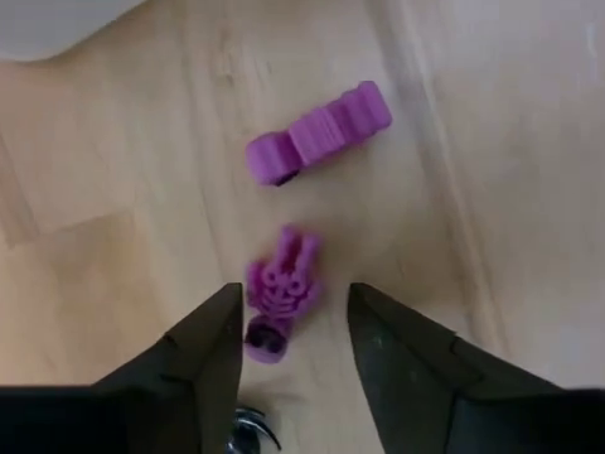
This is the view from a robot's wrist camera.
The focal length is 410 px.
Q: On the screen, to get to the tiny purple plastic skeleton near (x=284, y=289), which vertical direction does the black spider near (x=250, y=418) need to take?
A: up
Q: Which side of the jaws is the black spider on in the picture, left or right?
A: left
